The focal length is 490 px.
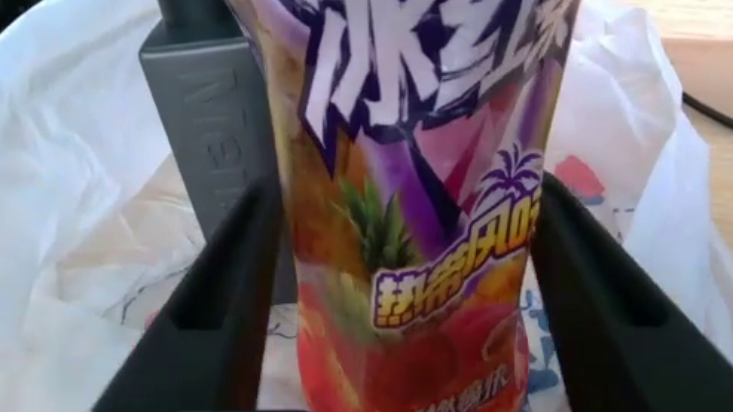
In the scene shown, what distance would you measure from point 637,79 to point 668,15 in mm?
183

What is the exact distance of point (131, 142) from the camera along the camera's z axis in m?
0.171

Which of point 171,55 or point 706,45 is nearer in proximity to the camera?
point 171,55

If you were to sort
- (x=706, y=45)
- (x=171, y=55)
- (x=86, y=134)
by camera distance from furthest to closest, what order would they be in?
(x=706, y=45), (x=86, y=134), (x=171, y=55)

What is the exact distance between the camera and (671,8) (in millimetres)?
316

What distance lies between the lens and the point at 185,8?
12.9cm

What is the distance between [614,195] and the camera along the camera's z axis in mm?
174

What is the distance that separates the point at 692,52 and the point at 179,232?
1.151 feet

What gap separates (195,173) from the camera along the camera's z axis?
0.143 metres

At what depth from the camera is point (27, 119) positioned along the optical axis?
5.61 inches

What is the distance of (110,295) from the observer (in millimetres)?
189

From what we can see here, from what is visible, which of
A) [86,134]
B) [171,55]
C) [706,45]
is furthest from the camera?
[706,45]

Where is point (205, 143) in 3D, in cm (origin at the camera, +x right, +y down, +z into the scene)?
(-4.6, -1.8, 13.9)

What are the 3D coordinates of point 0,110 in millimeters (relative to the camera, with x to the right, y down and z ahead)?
(-103, -27, 137)

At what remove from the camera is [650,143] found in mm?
173

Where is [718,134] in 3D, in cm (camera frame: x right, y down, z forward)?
(21.4, -4.3, 29.3)

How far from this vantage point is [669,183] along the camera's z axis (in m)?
0.156

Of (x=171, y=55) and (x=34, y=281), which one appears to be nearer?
(x=171, y=55)

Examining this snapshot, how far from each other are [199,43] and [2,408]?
0.438 ft

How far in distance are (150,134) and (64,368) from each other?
0.089 m
